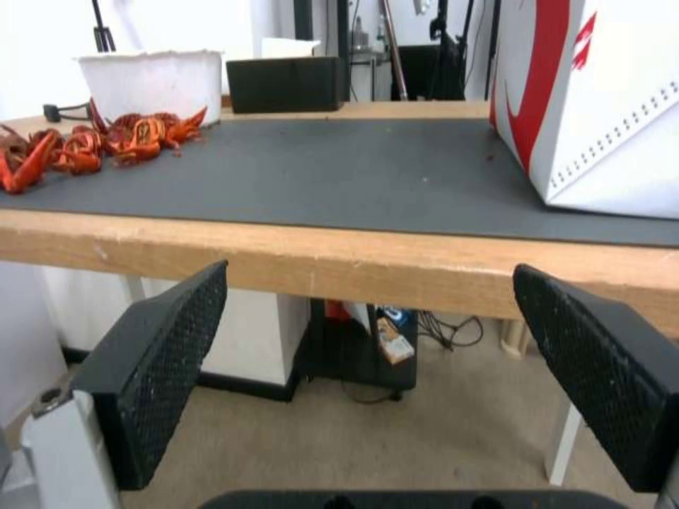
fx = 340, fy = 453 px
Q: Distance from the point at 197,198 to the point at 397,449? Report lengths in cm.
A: 93.1
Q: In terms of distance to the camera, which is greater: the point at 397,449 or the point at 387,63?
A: point at 387,63
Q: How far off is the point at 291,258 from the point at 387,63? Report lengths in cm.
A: 243.3
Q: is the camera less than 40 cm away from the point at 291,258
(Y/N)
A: Y.
